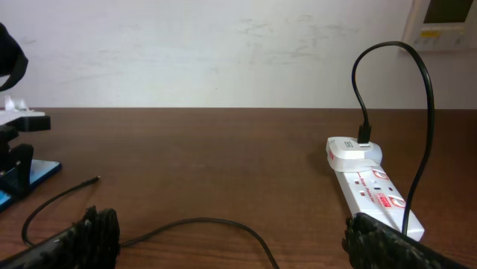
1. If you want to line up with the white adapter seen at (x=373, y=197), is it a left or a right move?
Right.
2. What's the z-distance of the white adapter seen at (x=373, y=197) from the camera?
Roughly 0.305 m.
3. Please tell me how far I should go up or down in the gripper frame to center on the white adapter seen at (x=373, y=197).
Down by 0.129 m.
